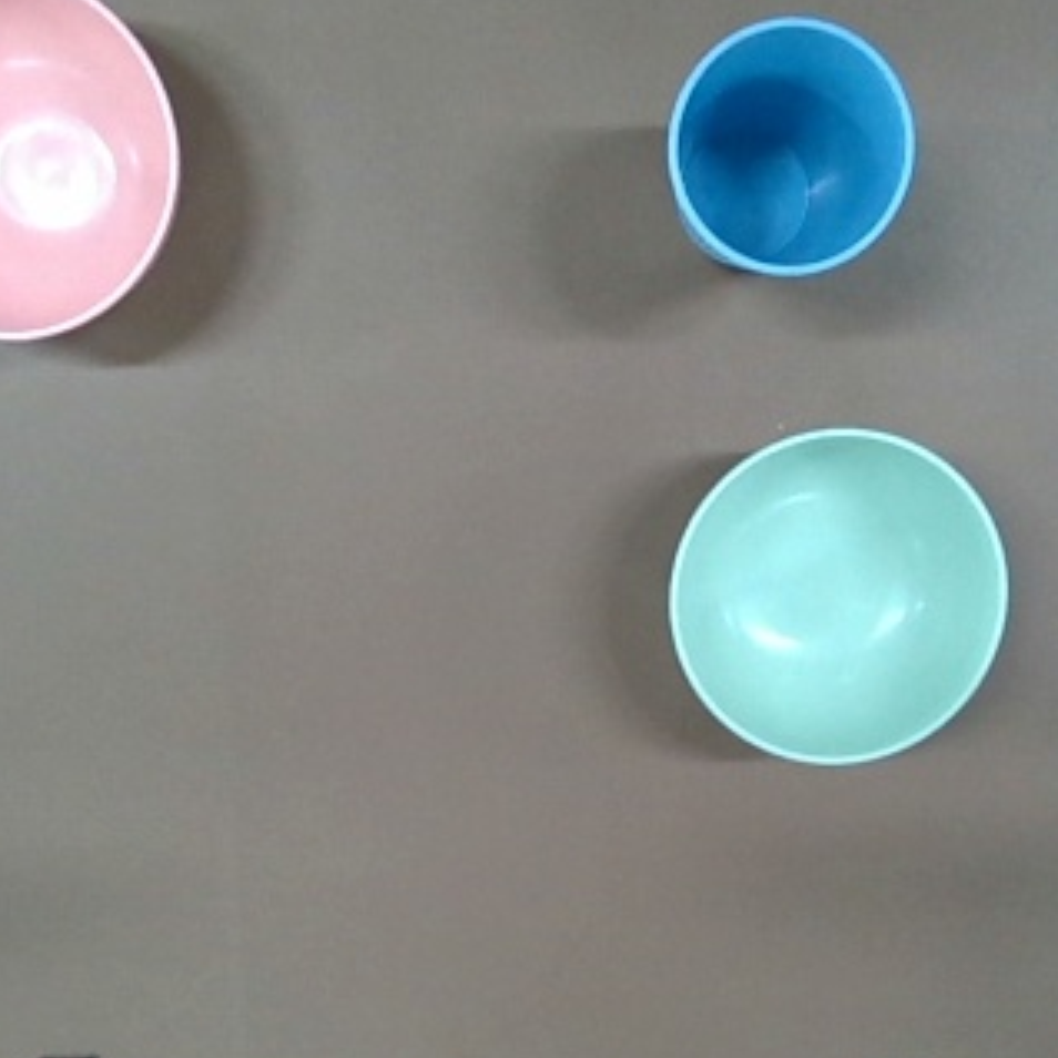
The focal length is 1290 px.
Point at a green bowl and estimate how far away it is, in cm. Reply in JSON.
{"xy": [840, 573], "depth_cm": 56.2}
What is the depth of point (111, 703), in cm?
56.7
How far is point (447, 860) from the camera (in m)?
0.583
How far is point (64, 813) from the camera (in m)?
0.575
